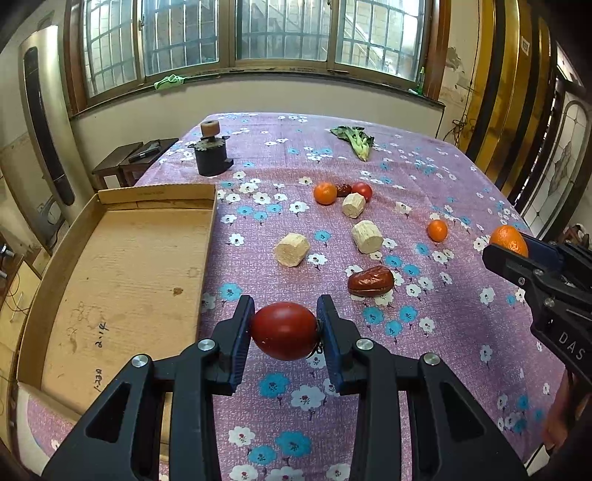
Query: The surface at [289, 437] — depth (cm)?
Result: Depth: 12.8cm.
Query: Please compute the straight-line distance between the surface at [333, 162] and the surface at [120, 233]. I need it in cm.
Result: ~38.3cm
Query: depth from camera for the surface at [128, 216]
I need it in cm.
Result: It's roughly 27.7cm from the lens.
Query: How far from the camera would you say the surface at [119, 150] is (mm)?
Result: Its depth is about 1193mm.
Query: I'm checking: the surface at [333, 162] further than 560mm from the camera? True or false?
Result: false
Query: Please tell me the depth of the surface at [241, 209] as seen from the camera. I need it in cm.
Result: 31.1cm or so.
